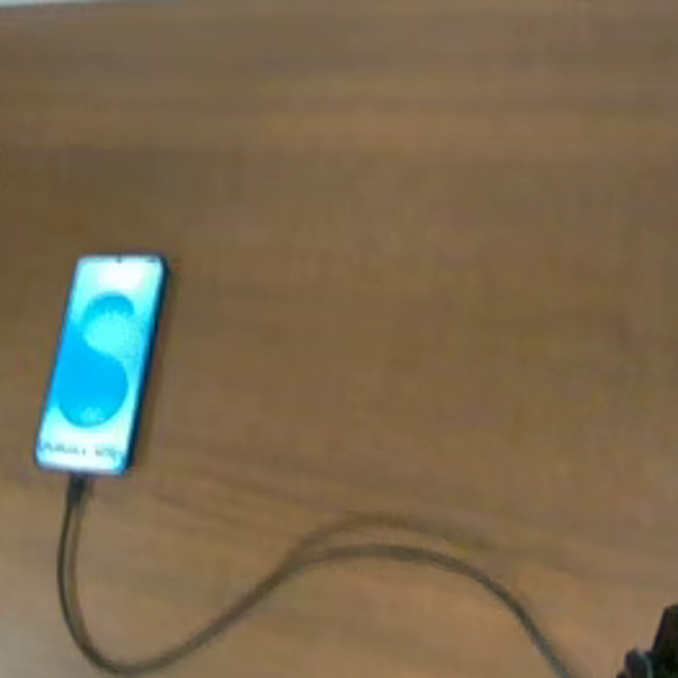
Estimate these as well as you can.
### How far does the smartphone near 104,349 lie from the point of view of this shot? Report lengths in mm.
602 mm.

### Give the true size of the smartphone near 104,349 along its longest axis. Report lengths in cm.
16 cm.

